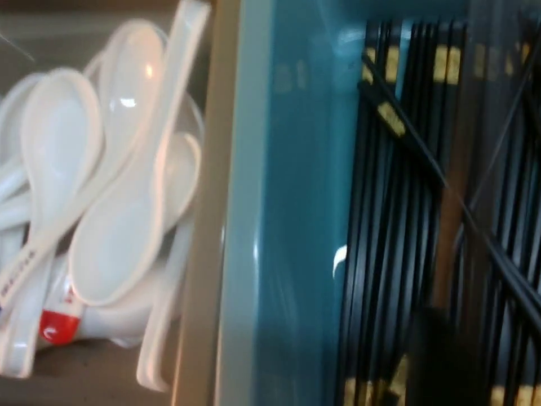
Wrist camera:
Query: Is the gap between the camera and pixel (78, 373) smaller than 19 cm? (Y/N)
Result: N
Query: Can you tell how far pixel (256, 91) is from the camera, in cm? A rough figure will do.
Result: 21
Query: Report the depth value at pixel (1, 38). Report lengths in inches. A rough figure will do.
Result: 14
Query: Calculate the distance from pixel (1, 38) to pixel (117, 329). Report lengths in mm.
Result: 220
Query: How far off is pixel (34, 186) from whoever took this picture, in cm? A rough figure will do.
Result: 28
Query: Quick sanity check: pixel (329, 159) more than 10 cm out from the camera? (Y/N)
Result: Y
